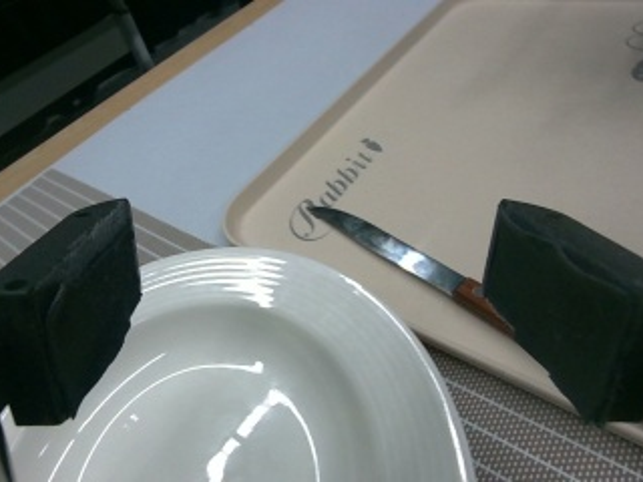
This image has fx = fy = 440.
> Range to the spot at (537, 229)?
approximately 8.6 cm
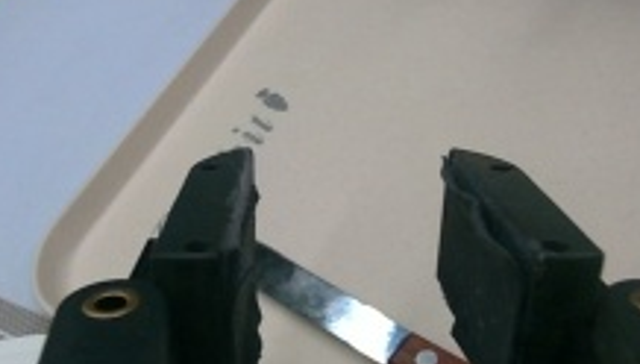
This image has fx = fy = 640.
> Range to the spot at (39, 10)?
approximately 40.7 cm
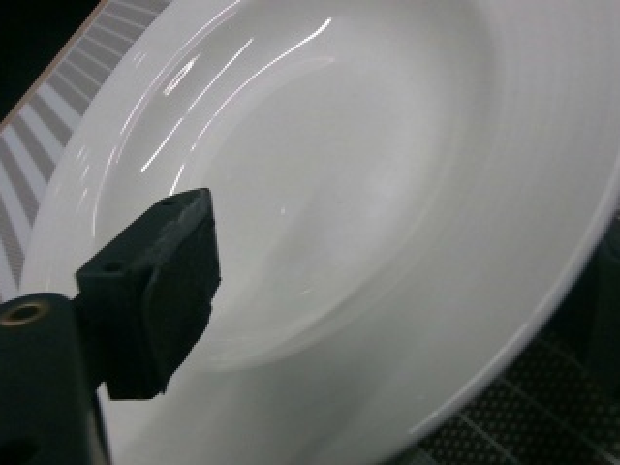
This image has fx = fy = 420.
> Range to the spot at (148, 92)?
approximately 19.5 cm
